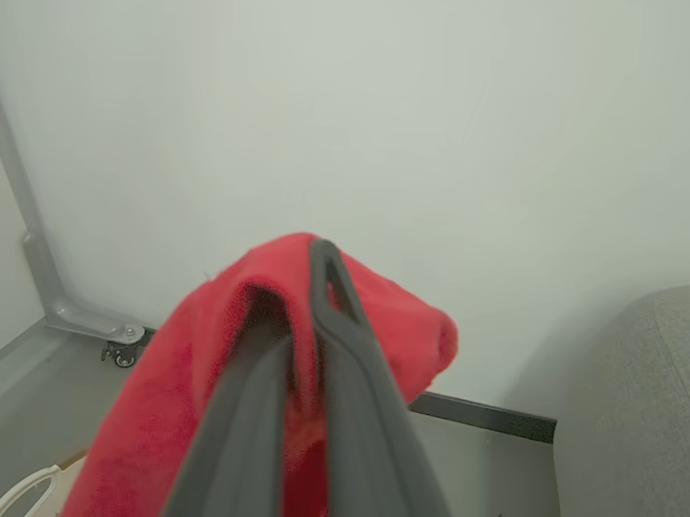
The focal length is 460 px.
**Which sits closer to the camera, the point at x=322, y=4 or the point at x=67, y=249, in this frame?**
the point at x=322, y=4

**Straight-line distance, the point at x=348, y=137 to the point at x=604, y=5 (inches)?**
10.4 inches

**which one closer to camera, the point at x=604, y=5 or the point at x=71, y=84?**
the point at x=604, y=5

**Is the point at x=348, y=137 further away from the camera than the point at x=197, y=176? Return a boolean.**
false

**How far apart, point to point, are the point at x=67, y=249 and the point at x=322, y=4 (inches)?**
24.2 inches

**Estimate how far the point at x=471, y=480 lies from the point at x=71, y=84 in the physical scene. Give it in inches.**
30.8 inches

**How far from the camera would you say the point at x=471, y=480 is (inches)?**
25.9 inches

